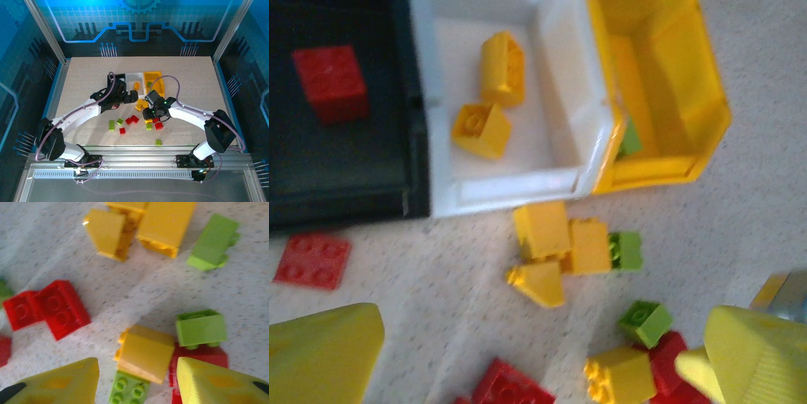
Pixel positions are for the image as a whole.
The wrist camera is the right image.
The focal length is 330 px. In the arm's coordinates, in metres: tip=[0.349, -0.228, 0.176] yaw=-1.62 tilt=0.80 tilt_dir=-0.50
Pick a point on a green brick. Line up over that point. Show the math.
Green brick: pixel (630, 139)
Going straight down, the gripper lands at: (452, 294)
Error right in the picture ≈ 0.134 m
Error up in the picture ≈ 0.129 m
Picture right, in the arm's axes = (cos(yaw), sin(yaw)) = (cos(-1.62), sin(-1.62)) = (-0.049, -0.999)
Picture up, in the arm's axes = (-sin(yaw), cos(yaw)) = (0.999, -0.049)
Move = error right × picture right + error up × picture up = 0.134 × (-0.049, -0.999) + 0.129 × (0.999, -0.049) = (0.122, -0.140) m
New position = tip + move = (0.349, -0.228) + (0.122, -0.140) = (0.471, -0.368) m
Distance to move = √(0.122² + (-0.140)²) = 0.186 m
Lined up already (within 0.02 m)? 0.186 ≥ 0.02, so no
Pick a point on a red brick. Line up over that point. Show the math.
Red brick: pixel (329, 71)
Going straight down, the gripper lands at: (452, 294)
Error right in the picture ≈ -0.090 m
Error up in the picture ≈ 0.132 m
Picture right, in the arm's axes = (cos(yaw), sin(yaw)) = (cos(-1.62), sin(-1.62)) = (-0.049, -0.999)
Picture up, in the arm's axes = (-sin(yaw), cos(yaw)) = (0.999, -0.049)
Move = error right × picture right + error up × picture up = -0.090 × (-0.049, -0.999) + 0.132 × (0.999, -0.049) = (0.136, 0.083) m
New position = tip + move = (0.349, -0.228) + (0.136, 0.083) = (0.485, -0.145) m
Distance to move = √(0.136² + 0.083²) = 0.159 m
Lined up already (within 0.02 m)? 0.159 ≥ 0.02, so no
